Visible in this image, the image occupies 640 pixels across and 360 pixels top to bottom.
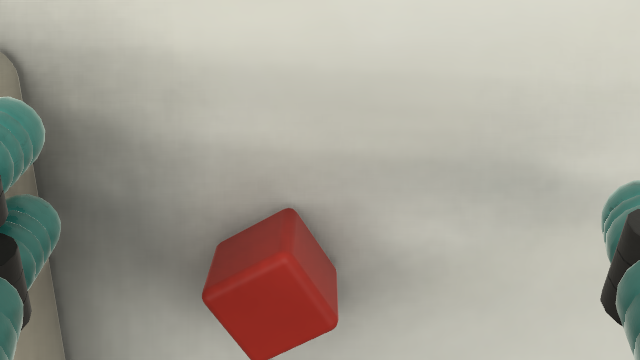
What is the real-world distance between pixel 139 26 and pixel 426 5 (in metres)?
0.073

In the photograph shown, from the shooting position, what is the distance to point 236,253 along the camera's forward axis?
6.35 inches

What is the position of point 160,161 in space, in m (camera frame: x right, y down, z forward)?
(-0.045, -0.005, 0.166)

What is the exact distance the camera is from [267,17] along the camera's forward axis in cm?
14.9

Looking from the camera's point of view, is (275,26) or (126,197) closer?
(275,26)

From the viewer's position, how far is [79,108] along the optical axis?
0.159m

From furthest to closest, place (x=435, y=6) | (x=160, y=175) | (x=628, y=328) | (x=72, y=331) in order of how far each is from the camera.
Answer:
(x=72, y=331) > (x=160, y=175) > (x=435, y=6) > (x=628, y=328)

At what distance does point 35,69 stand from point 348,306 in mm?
113

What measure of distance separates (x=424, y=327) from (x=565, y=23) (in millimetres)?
101

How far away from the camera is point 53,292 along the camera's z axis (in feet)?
0.592

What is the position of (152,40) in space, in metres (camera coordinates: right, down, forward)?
(-0.043, -0.036, 0.151)

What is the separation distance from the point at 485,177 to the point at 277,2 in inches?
2.96

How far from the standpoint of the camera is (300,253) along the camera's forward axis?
15.5 cm

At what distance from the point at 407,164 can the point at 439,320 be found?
0.056 meters

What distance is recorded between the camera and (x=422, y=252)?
0.178m

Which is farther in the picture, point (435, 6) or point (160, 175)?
point (160, 175)

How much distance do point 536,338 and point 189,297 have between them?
11.3 cm

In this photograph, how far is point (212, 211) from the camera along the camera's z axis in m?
0.173

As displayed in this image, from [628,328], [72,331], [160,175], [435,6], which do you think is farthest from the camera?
[72,331]

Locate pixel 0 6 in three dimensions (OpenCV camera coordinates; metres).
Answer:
(-0.080, -0.044, 0.148)

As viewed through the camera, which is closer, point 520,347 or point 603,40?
point 603,40

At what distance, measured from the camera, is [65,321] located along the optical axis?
19.0 cm

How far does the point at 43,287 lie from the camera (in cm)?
17.3
